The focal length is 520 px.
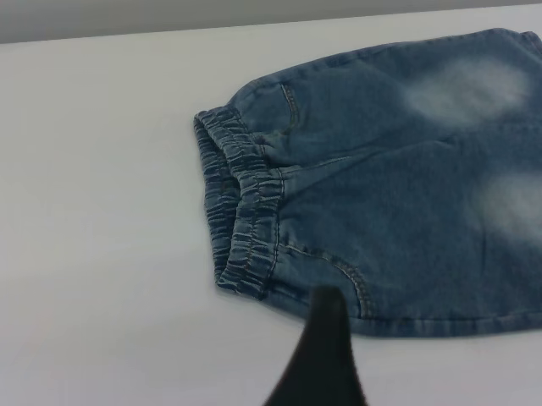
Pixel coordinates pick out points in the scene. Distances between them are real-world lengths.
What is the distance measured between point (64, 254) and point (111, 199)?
7.1 centimetres

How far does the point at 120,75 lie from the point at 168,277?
28.6 centimetres

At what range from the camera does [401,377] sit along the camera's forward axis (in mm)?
430

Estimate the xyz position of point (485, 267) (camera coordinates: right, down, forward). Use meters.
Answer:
(0.193, 0.054, 0.484)

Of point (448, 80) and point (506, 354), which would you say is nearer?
point (506, 354)

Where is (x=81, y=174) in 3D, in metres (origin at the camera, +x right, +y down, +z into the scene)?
(-0.200, -0.035, 0.536)

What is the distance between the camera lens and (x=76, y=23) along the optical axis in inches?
27.85

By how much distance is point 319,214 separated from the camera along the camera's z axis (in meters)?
0.503

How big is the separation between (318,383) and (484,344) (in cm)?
41.4

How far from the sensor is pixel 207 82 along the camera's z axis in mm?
629

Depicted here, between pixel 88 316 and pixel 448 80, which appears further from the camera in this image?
pixel 448 80

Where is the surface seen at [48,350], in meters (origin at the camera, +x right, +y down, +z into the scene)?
(-0.186, 0.116, 0.427)

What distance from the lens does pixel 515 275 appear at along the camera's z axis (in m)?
0.481

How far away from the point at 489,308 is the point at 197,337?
10.15 inches

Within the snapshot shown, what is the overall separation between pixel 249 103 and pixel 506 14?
0.423 m

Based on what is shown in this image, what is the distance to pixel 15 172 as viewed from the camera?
1.746 feet

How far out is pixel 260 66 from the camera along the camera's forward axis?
0.652 meters

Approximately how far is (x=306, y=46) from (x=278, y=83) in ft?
0.317

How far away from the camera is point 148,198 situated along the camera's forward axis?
523 millimetres

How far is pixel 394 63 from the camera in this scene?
0.649 m
